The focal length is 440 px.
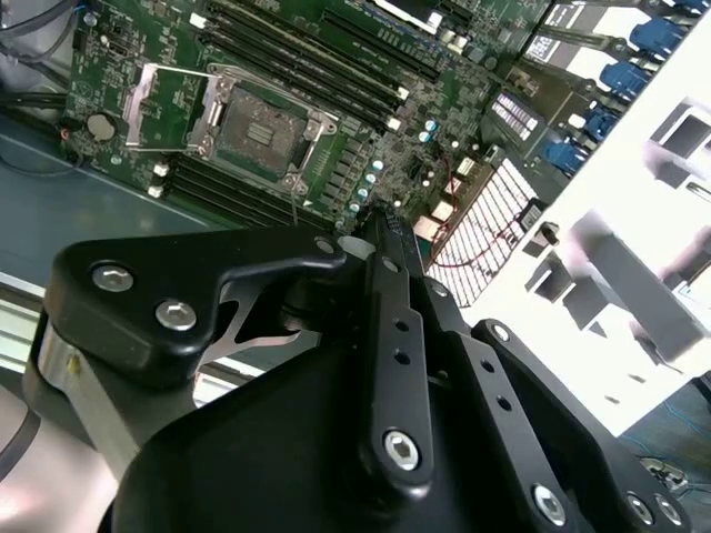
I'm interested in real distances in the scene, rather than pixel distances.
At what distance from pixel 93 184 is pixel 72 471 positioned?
0.839 ft

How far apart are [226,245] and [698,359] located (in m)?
0.317

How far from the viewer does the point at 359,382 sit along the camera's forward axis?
3.08 inches

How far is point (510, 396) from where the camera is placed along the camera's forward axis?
0.089 m

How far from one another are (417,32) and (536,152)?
0.428ft

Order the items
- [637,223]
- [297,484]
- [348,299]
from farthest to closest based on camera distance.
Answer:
[637,223] → [348,299] → [297,484]

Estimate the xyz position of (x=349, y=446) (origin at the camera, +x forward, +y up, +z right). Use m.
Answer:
(0.067, -0.028, -0.001)

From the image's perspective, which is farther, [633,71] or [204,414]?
[633,71]

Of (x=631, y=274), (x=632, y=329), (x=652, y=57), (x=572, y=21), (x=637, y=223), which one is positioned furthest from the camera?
(x=632, y=329)

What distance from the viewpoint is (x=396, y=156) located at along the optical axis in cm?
34.6

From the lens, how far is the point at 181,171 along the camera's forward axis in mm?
356

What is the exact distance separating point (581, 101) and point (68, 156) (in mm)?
370

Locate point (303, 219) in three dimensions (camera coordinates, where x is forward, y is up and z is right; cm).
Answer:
(37.5, 3.7, -4.3)

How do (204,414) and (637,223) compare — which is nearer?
(204,414)

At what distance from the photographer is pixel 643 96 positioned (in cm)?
17.6

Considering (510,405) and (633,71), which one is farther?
(633,71)

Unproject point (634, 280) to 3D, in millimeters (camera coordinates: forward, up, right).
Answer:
(348, -14, 224)

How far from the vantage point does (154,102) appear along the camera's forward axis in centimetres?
33.2

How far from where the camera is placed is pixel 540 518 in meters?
0.061

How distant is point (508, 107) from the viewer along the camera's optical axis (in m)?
0.283

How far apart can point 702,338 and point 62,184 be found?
45.7cm

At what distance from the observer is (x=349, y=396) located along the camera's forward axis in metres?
0.080

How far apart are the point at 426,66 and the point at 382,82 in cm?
3.2
